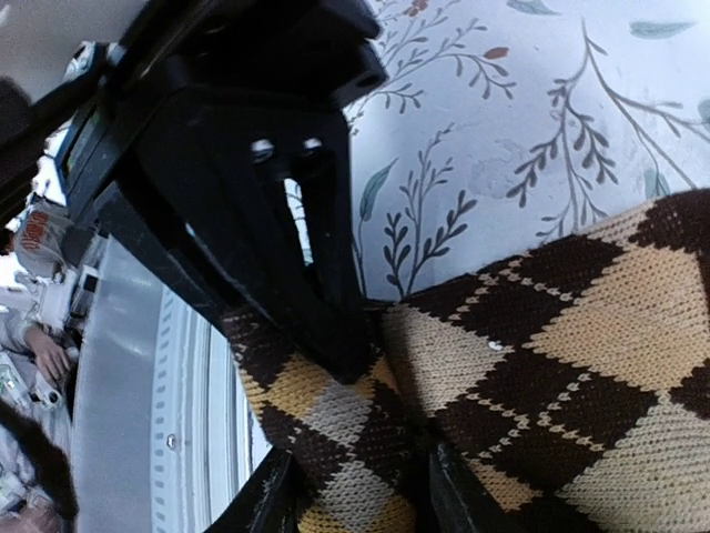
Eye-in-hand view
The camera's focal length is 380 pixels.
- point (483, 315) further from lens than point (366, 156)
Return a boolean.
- False
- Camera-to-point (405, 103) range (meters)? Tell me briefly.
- About 0.16 m from the camera.
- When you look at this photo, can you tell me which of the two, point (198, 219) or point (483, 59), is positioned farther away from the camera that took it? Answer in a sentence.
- Point (483, 59) is the farther one.
